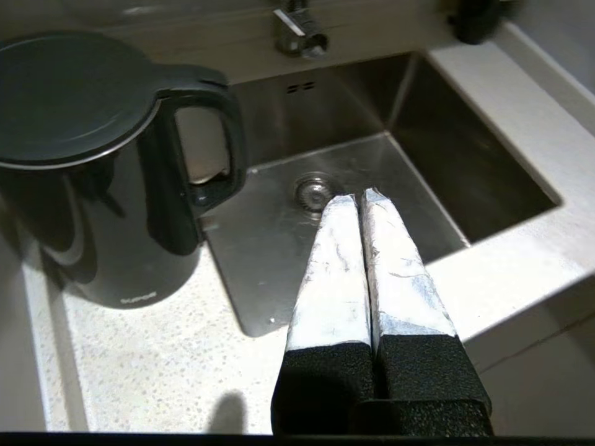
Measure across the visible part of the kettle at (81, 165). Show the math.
True size ~ 16.9 cm
Opposite edges: (20, 220), (194, 65)
Size in pixels = sqrt((194 - 20)**2 + (220 - 65)**2) = 233 px
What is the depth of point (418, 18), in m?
0.76
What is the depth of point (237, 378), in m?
0.41
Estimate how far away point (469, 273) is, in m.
0.52
